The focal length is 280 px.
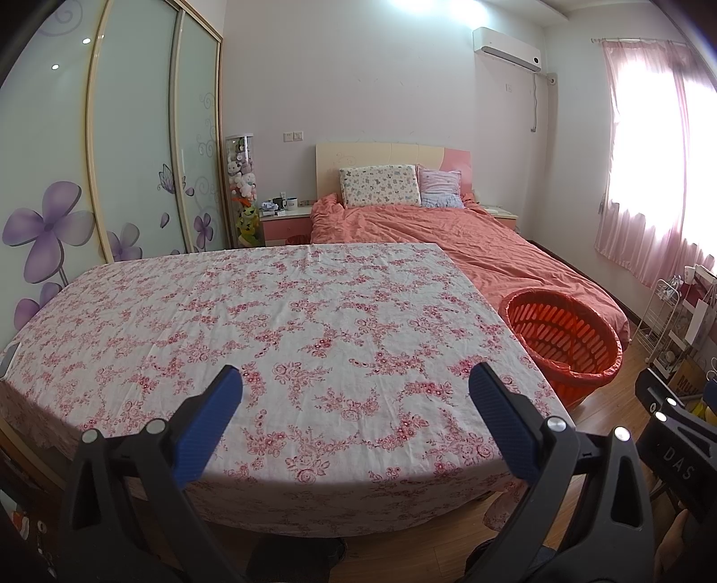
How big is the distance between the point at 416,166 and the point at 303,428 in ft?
8.113

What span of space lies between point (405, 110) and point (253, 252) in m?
2.264

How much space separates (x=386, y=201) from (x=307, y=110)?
3.631 ft

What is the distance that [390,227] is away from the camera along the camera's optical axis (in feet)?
5.801

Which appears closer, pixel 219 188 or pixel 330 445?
pixel 330 445

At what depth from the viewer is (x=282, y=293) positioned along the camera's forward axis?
19.06 inches

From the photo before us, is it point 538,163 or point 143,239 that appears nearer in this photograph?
point 143,239

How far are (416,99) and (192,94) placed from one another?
1.926 m

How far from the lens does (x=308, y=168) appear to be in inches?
90.09

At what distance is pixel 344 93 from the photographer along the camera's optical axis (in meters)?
1.984

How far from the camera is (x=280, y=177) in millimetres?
2289

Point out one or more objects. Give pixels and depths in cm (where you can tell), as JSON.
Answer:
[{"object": "table", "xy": [278, 314], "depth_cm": 42.7}, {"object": "wardrobe", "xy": [112, 157]}]

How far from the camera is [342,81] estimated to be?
192.7cm

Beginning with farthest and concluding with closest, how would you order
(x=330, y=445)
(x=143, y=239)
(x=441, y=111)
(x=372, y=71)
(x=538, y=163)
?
(x=538, y=163), (x=441, y=111), (x=372, y=71), (x=143, y=239), (x=330, y=445)

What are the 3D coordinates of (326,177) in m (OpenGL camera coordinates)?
(-0.261, 1.002, -2.250)

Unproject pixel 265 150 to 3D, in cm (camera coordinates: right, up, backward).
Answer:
(-82.1, 127.5, -214.8)

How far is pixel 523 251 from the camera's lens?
1.446 meters

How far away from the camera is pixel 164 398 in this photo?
0.849ft
